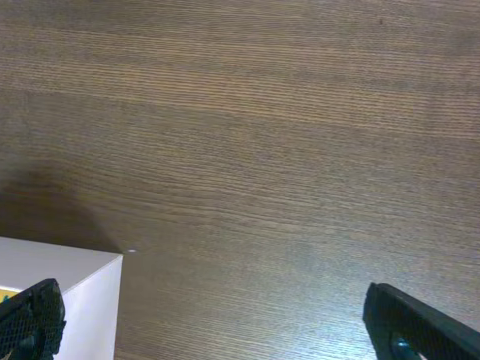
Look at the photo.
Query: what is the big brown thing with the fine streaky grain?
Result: it's a wooden surface, like a tabletop.
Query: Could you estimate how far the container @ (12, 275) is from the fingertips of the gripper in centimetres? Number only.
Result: 19.8
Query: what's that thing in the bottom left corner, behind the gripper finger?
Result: it looks like a white box, only partly in view.
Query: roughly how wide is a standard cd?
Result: a standard cd is about 12 centimetres across.
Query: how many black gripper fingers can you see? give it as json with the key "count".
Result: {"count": 2}
